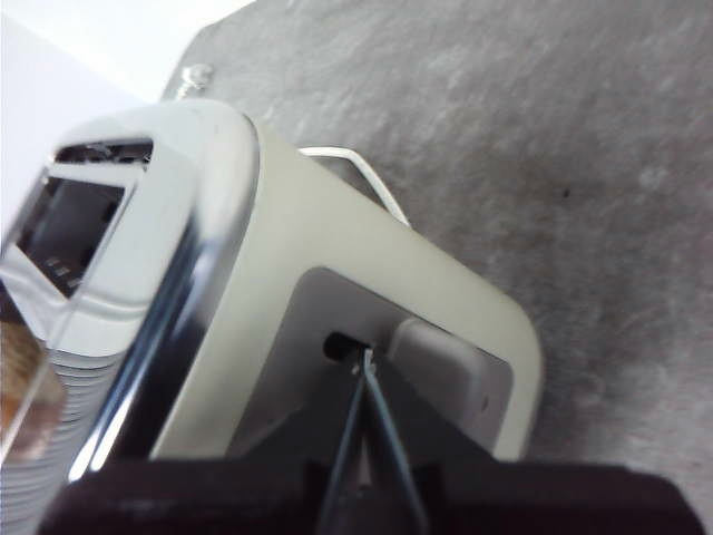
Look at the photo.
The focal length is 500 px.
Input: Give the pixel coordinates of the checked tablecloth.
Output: No checked tablecloth visible.
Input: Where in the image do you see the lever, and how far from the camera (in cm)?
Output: (333, 347), 13.1 cm
